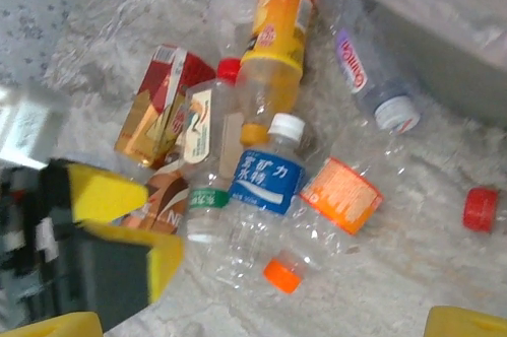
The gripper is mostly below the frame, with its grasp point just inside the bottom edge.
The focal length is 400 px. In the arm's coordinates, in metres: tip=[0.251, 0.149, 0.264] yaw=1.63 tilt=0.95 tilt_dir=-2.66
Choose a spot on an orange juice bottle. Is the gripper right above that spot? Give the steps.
Orange juice bottle: at (278, 25)
Spot straight below the gripper: (434, 334)
Error right in the picture ≈ -0.082 m
Error up in the picture ≈ 0.279 m
Picture right, in the arm's axes = (cos(yaw), sin(yaw)) = (cos(1.63), sin(1.63)) = (-0.059, 0.998)
Picture up, in the arm's axes = (-sin(yaw), cos(yaw)) = (-0.998, -0.059)
Move = error right × picture right + error up × picture up = -0.082 × (-0.059, 0.998) + 0.279 × (-0.998, -0.059) = (-0.274, -0.098) m
Goal = tip + move = (0.251, 0.149) + (-0.274, -0.098) = (-0.023, 0.051) m
Length of the move = √((-0.274)² + (-0.098)²) = 0.291 m
Lined up (within 0.02 m)? 0.291 ≥ 0.02, so no
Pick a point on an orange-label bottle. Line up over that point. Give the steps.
Orange-label bottle: at (339, 196)
Spot straight below the gripper: (434, 334)
Error right in the picture ≈ -0.042 m
Error up in the picture ≈ 0.099 m
Picture right, in the arm's axes = (cos(yaw), sin(yaw)) = (cos(1.63), sin(1.63)) = (-0.059, 0.998)
Picture up, in the arm's axes = (-sin(yaw), cos(yaw)) = (-0.998, -0.059)
Move = error right × picture right + error up × picture up = -0.042 × (-0.059, 0.998) + 0.099 × (-0.998, -0.059) = (-0.096, -0.048) m
Goal = tip + move = (0.251, 0.149) + (-0.096, -0.048) = (0.155, 0.101) m
Length of the move = √((-0.096)² + (-0.048)²) = 0.107 m
Already lined up (within 0.02 m)? 0.107 ≥ 0.02, so no
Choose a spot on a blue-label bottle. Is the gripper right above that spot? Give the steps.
Blue-label bottle: at (268, 183)
Spot straight below the gripper: (434, 334)
Error right in the picture ≈ -0.101 m
Error up in the picture ≈ 0.121 m
Picture right, in the arm's axes = (cos(yaw), sin(yaw)) = (cos(1.63), sin(1.63)) = (-0.059, 0.998)
Picture up, in the arm's axes = (-sin(yaw), cos(yaw)) = (-0.998, -0.059)
Move = error right × picture right + error up × picture up = -0.101 × (-0.059, 0.998) + 0.121 × (-0.998, -0.059) = (-0.115, -0.108) m
Goal = tip + move = (0.251, 0.149) + (-0.115, -0.108) = (0.136, 0.041) m
Length of the move = √((-0.115)² + (-0.108)²) = 0.158 m
Lined up (within 0.02 m)? 0.158 ≥ 0.02, so no
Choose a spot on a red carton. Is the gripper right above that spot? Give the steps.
Red carton: at (151, 102)
Spot straight below the gripper: (434, 334)
Error right in the picture ≈ -0.237 m
Error up in the picture ≈ 0.243 m
Picture right, in the arm's axes = (cos(yaw), sin(yaw)) = (cos(1.63), sin(1.63)) = (-0.059, 0.998)
Picture up, in the arm's axes = (-sin(yaw), cos(yaw)) = (-0.998, -0.059)
Move = error right × picture right + error up × picture up = -0.237 × (-0.059, 0.998) + 0.243 × (-0.998, -0.059) = (-0.229, -0.251) m
Goal = tip + move = (0.251, 0.149) + (-0.229, -0.251) = (0.022, -0.102) m
Length of the move = √((-0.229)² + (-0.251)²) = 0.340 m
Lined up (within 0.02 m)? 0.340 ≥ 0.02, so no
